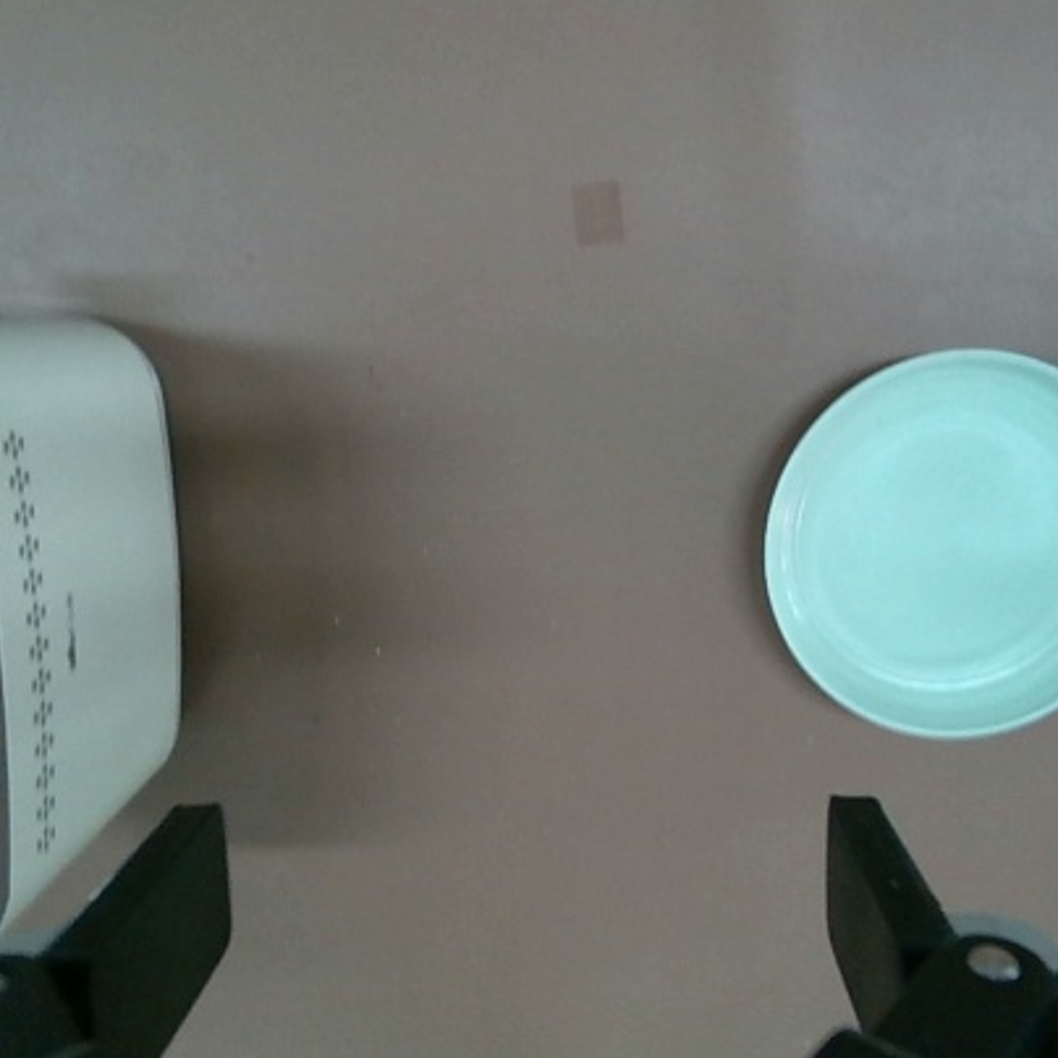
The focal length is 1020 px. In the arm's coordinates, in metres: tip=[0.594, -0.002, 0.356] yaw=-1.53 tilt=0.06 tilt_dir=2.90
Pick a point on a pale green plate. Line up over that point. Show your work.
Pale green plate: at (965, 514)
Spot straight below the gripper: (590, 457)
Offset right in the image ~ 0.192 m
Offset up in the image ~ -0.034 m
Image right, in the arm's axes = (cos(yaw), sin(yaw)) = (cos(-1.53), sin(-1.53)) = (0.041, -0.999)
Image up, in the arm's axes = (-sin(yaw), cos(yaw)) = (0.999, 0.041)
Move = offset right * image right + offset up * image up = 0.192 * (0.041, -0.999) + (-0.034) * (0.999, 0.041) = (-0.026, -0.193) m
Target = tip + move = (0.594, -0.002) + (-0.026, -0.193) = (0.568, -0.195) m
Distance to move = sqrt((-0.026)**2 + (-0.193)**2) = 0.195 m
Lined up already (within 0.02 m)? 0.195 >= 0.02, so no
